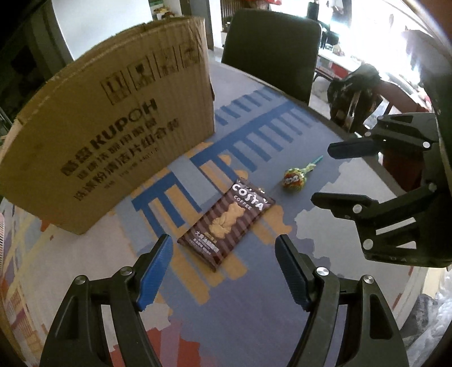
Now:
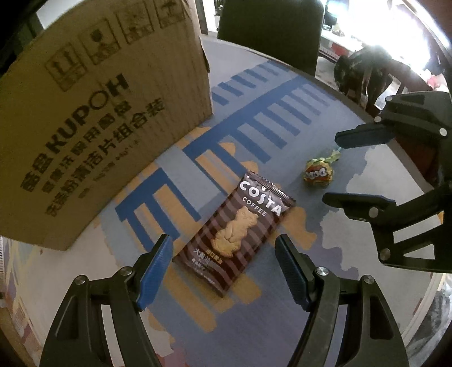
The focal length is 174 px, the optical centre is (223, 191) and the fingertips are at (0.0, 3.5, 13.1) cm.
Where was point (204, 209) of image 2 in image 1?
[204, 204]
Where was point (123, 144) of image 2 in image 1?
[146, 150]
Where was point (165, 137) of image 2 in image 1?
[177, 148]
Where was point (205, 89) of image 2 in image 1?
[210, 114]
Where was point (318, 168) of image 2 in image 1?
[292, 175]
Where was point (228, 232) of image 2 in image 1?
[222, 220]
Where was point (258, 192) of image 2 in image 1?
[246, 192]
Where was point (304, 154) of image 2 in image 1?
[285, 166]
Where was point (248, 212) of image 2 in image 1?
[238, 206]
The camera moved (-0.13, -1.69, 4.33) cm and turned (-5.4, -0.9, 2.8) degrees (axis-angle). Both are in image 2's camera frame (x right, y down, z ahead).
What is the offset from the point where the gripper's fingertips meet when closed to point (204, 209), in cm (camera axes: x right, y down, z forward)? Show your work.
Same point in image 1: (204, 204)
Lens distortion: small
With the camera's turn undone = (204, 204) rotated by (5.4, 0.9, -2.8) degrees = (207, 188)
Shift in y = 188 - 209 = -21 px
Pixels from centre = 188 - 191 = -3 px
Depth = (focal length * move down - pixels from centre * move ahead) / shift = (174 * (-1.69) - (-3) * 4.33) / (-21) = (-294.06 - (-12.99)) / (-21) = -281.07 / (-21) = 13.4 cm
Right of the camera = (x - centre x) * depth / focal length = (204 - 223) * 13.4 / 174 = -1.5 cm
Down from the camera = (y - centre y) * depth / focal length = (209 - 191) * 13.4 / 174 = 1.4 cm
Offset = (right, down, depth) - fingertips = (-1.5, 1.4, 13.4) - (0.0, 3.5, 13.1) = (-1.5, -2.1, 0.3) cm
If I closed now, would that point be between the fingertips? no
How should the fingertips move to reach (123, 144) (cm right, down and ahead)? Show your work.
Same point in image 1: (146, 150)
Lens distortion: too large to triangulate
Depth: about 11.2 cm
Right of the camera: about -7.5 cm
Down from the camera: about -3.6 cm
Offset = (right, down, depth) - fingertips = (-7.5, -3.6, 11.2) - (0.0, 3.5, 13.1) = (-7.5, -7.1, -1.9) cm
If I closed now, would that point be between the fingertips? no
